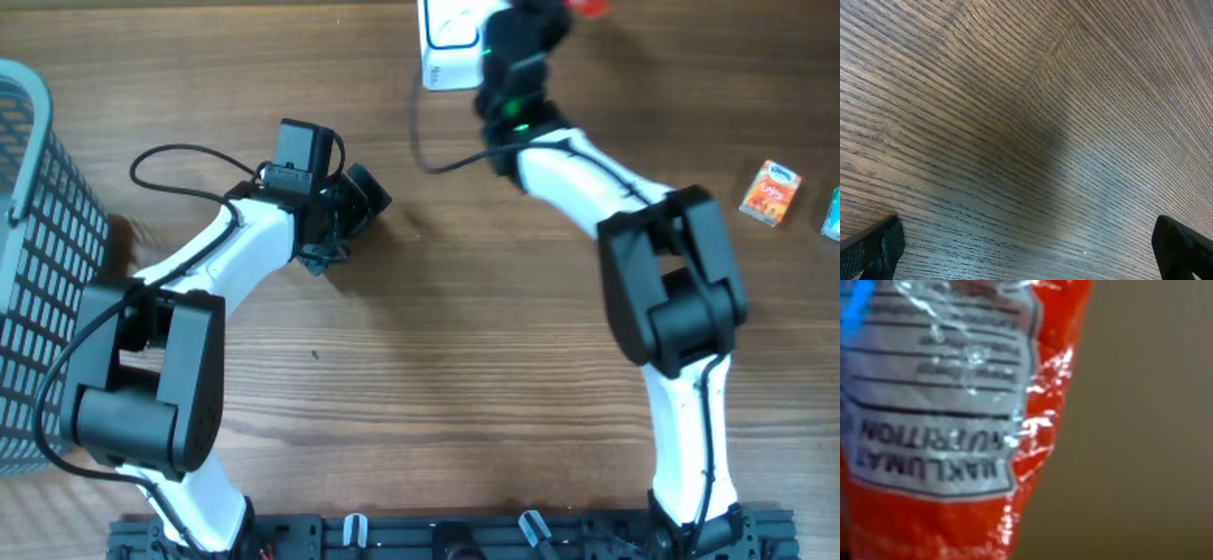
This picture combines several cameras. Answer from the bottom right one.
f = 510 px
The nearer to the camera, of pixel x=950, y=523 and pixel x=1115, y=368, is pixel x=950, y=523.
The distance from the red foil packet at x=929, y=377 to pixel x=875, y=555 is 0.9 inches.
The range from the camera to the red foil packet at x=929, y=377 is 2.4 inches.
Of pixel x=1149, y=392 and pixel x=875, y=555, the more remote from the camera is pixel x=1149, y=392.
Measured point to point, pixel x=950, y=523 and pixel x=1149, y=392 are 10.9 inches apart.
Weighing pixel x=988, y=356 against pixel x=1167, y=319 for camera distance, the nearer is pixel x=988, y=356.
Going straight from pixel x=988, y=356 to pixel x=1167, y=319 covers 9.1 inches.
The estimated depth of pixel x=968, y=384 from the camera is 2.4 inches.
